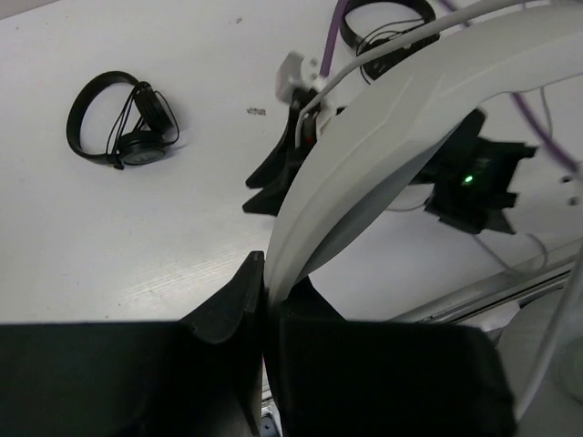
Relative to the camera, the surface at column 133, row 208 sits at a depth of 22in.
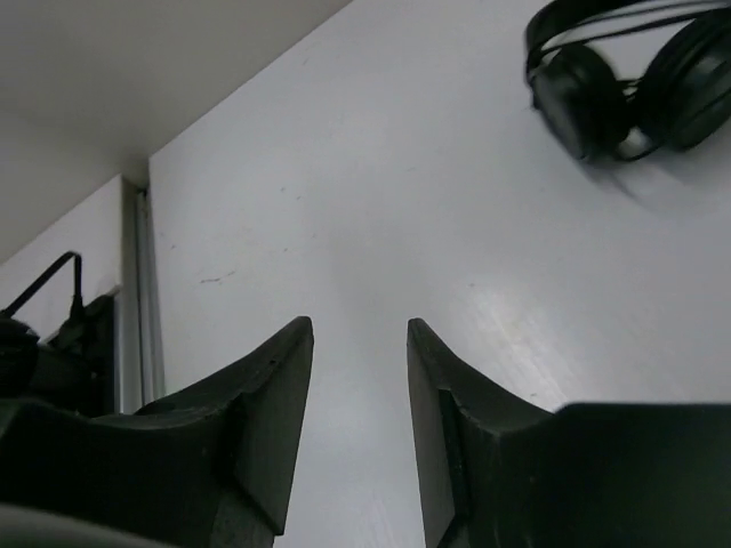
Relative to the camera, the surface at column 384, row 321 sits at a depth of 12in.
